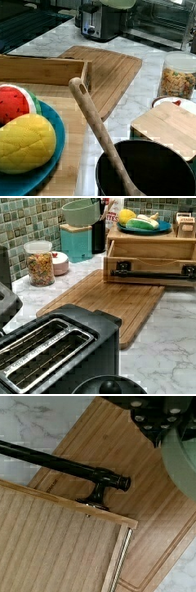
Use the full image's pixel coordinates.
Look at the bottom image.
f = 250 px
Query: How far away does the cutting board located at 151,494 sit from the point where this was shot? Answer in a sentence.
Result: The cutting board located at 151,494 appears at a camera distance of 44.0 cm.
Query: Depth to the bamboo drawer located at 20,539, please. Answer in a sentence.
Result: In this image, the depth of the bamboo drawer located at 20,539 is roughly 45.8 cm.
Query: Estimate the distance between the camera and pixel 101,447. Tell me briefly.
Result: Pixel 101,447 is at a depth of 46.6 cm.
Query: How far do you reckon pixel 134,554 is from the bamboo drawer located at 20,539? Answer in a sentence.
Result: Measured point to point, pixel 134,554 and the bamboo drawer located at 20,539 are 20.1 cm apart.
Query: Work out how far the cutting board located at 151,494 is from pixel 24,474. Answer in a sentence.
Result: The segment joining the cutting board located at 151,494 and pixel 24,474 has a length of 24.1 cm.
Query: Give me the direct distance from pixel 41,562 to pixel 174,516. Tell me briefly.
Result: Straight-line distance, pixel 41,562 to pixel 174,516: 24.4 cm.
